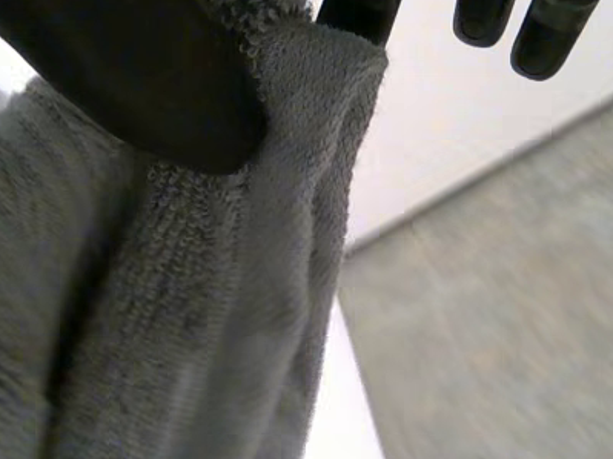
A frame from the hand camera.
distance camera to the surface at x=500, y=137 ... 0.797 metres.
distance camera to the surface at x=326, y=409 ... 0.583 metres.
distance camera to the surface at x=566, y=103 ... 0.780 metres.
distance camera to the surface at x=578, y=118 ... 0.804 metres.
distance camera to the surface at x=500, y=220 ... 0.785 metres.
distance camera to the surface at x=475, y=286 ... 0.743 metres.
